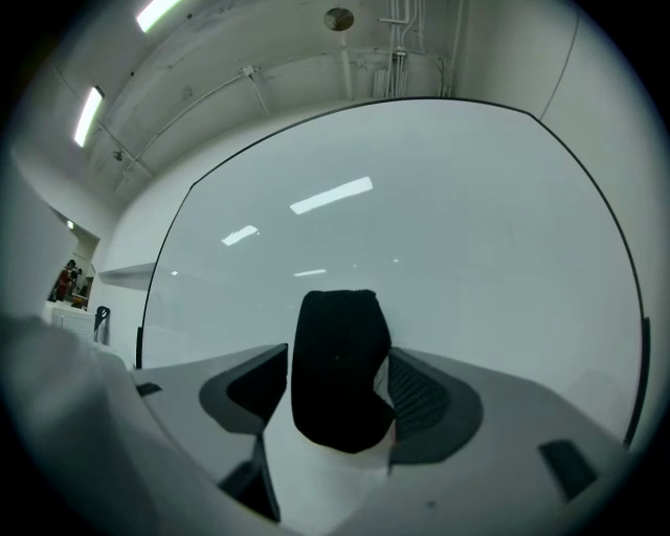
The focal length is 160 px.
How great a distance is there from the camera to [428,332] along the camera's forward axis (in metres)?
0.109

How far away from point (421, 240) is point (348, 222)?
0.077 meters

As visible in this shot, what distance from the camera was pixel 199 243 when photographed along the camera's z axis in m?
0.260

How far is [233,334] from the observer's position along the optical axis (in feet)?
0.524

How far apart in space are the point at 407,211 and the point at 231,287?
0.230m

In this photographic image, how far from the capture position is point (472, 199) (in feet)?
0.436

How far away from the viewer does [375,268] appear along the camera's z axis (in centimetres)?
14.0

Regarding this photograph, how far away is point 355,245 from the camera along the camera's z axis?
154 millimetres

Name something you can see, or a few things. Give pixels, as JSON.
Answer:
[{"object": "black eraser", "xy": [337, 361]}]

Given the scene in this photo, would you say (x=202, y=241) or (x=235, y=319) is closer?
(x=235, y=319)

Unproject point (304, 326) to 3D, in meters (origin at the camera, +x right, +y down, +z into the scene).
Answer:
(-0.023, 0.042, 0.106)

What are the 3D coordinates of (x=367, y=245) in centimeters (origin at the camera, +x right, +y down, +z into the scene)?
(3.0, -2.1, 15.0)

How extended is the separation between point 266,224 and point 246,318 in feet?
0.416

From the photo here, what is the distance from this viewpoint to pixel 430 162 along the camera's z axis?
0.541ft

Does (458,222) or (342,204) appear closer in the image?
(458,222)

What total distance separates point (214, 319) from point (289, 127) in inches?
19.10

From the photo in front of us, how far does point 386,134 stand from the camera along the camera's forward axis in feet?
0.689

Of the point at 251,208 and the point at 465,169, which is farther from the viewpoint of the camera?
the point at 251,208
